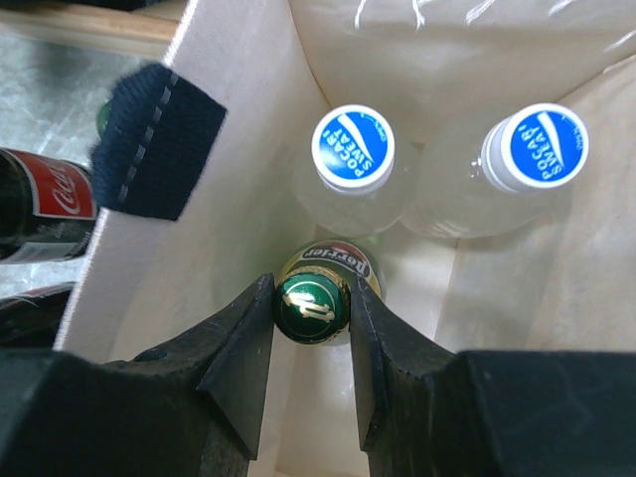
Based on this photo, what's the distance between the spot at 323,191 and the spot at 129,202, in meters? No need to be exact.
0.09 meters.
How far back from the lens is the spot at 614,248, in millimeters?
140 millimeters.
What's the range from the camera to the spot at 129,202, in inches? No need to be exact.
4 inches.
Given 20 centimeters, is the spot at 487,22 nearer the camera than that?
Yep.
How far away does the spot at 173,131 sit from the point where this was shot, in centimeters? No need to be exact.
10 centimeters.
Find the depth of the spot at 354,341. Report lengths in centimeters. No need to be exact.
8 centimeters.
